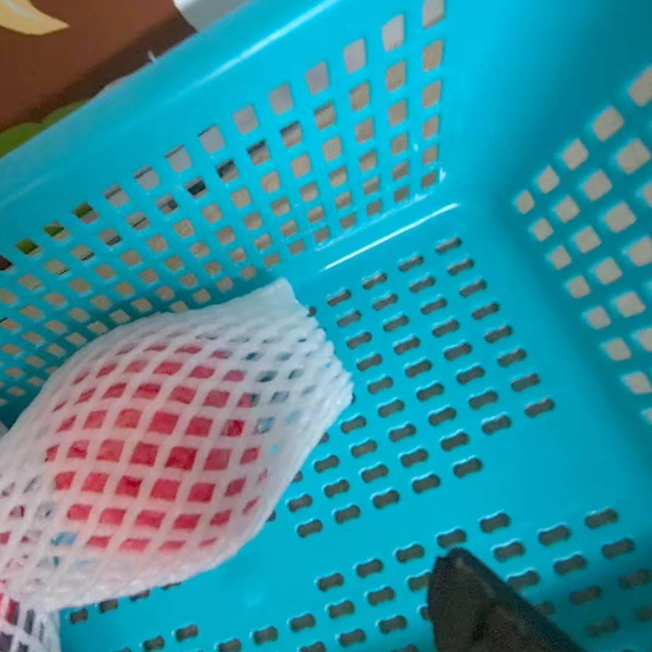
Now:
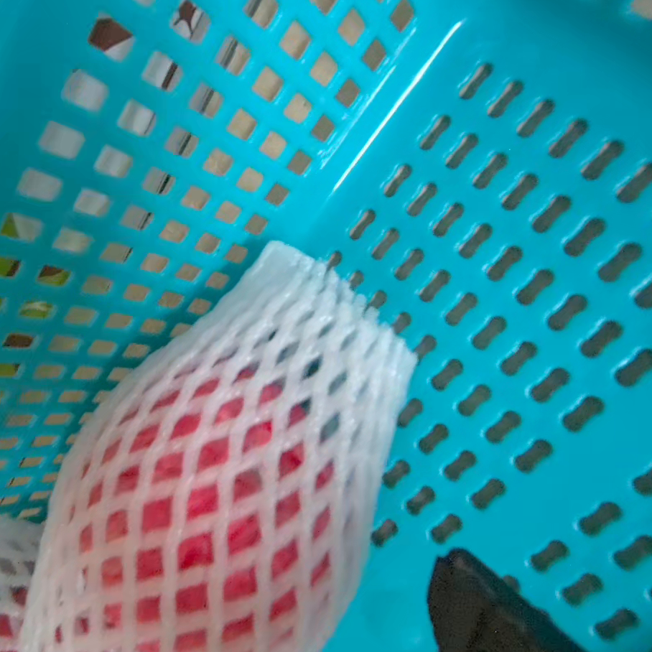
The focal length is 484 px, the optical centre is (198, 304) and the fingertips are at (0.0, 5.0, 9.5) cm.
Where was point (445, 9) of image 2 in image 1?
[453, 192]
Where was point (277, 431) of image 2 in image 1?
[260, 403]
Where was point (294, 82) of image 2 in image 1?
[351, 184]
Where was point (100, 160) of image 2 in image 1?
[220, 167]
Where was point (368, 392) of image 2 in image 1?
[322, 406]
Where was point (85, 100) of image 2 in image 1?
[241, 127]
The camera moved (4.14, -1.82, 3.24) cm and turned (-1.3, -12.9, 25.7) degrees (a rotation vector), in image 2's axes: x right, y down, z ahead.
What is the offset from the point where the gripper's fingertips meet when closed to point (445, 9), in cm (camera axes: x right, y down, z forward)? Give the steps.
Same point in image 1: (453, 192)
Lens distortion: small
With the camera's turn undone = (453, 192) rotated by (1.3, 12.9, -25.7) degrees = (518, 21)
Disparity in x = 518 - 445 = 73 px
Pixels from centre = 518 - 198 = 320 px
Depth = (focal length × move right - pixels from centre × move ahead) / disparity = (484 × 4.14 - 320 × 3.24) / 73 = (2003.76 - 1036.8) / 73 = 966.96 / 73 = 13.2 cm
Right of the camera ≈ 6.8 cm
Down from the camera ≈ -7.5 cm
Offset = (right, down, depth) - fingertips = (6.8, -7.5, 13.2) - (0.0, 5.0, 9.5) = (6.8, -12.5, 3.7) cm
Would the fingertips close on that exact spot? no
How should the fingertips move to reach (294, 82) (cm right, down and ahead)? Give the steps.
Same point in image 1: (351, 184)
Lens distortion: small
With the camera's turn undone = (351, 184) rotated by (1.3, 12.9, -25.7) degrees = (400, 76)
Disparity in x = 400 - 294 = 106 px
Pixels from centre = 400 - 198 = 202 px
Depth = (focal length × move right - pixels from centre × move ahead) / disparity = (484 × 4.14 - 202 × 3.24) / 106 = (2003.76 - 654.48) / 106 = 1349.28 / 106 = 12.7 cm
Right of the camera ≈ 2.5 cm
Down from the camera ≈ -5.4 cm
Offset = (right, down, depth) - fingertips = (2.5, -5.4, 12.7) - (0.0, 5.0, 9.5) = (2.5, -10.4, 3.2) cm
Would the fingertips close on that exact spot? no
